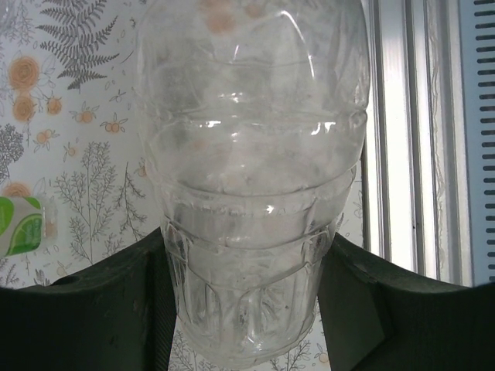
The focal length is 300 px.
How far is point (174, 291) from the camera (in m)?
0.122
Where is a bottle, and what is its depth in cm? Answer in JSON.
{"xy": [28, 218], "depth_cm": 29.4}
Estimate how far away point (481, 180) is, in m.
0.274
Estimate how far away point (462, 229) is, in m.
0.274
